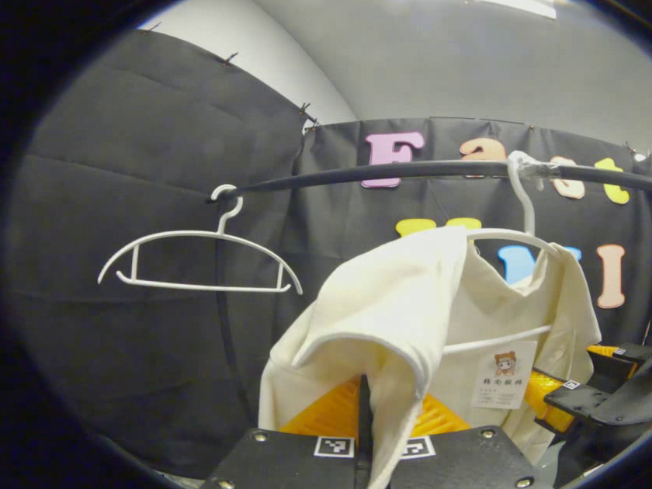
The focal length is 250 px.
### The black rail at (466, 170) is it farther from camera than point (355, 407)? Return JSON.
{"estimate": true}

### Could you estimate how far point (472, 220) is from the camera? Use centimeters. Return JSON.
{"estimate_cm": 77.5}

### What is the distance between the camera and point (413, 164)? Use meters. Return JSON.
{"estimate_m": 0.229}

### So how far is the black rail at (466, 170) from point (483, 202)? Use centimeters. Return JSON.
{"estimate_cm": 76.4}

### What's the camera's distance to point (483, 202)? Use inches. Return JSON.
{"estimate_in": 31.6}

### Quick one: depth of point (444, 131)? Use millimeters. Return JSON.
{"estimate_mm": 983}

